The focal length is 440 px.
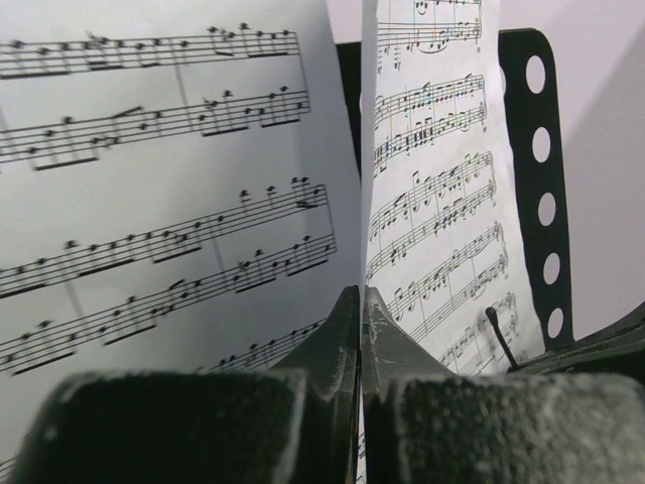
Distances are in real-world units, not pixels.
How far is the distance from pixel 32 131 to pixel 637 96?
754mm

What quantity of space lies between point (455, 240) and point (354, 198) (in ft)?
0.238

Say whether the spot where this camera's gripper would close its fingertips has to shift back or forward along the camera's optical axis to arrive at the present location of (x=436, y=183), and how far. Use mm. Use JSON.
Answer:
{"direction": "forward", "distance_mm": 50}

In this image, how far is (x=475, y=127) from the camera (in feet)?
0.706

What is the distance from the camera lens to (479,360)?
23.4 cm

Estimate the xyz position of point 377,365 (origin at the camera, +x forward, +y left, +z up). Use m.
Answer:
(0.082, -0.011, -0.023)

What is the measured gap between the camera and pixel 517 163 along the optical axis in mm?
250

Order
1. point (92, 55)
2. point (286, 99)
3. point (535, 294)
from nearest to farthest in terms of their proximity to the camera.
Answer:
1. point (92, 55)
2. point (286, 99)
3. point (535, 294)

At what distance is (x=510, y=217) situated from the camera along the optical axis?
0.815 feet

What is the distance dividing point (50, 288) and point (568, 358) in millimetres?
239

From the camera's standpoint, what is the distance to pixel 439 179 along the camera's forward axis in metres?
0.200

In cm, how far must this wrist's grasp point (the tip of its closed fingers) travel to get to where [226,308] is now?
4.5

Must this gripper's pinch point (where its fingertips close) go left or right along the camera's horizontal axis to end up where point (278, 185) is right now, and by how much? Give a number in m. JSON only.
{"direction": "left", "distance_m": 0.028}

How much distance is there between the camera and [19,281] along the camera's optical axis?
0.118 meters

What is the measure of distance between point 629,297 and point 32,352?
3.011 feet

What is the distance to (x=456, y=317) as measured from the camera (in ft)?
0.724

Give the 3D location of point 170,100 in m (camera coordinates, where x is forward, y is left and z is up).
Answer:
(0.131, 0.044, 0.041)

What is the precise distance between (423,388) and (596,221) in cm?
76.9

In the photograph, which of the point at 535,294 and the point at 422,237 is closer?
the point at 422,237

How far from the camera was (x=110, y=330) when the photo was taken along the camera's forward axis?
131 mm

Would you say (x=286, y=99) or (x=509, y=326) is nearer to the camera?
(x=286, y=99)

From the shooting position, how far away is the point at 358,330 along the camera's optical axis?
0.107m

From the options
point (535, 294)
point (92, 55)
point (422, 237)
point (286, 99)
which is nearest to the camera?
point (92, 55)

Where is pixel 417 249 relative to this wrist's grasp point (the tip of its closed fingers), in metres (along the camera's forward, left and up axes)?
(0.047, -0.030, 0.016)

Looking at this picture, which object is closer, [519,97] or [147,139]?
[147,139]

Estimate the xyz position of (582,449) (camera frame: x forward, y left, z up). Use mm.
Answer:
(29, -18, -15)

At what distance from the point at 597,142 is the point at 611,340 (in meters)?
0.507
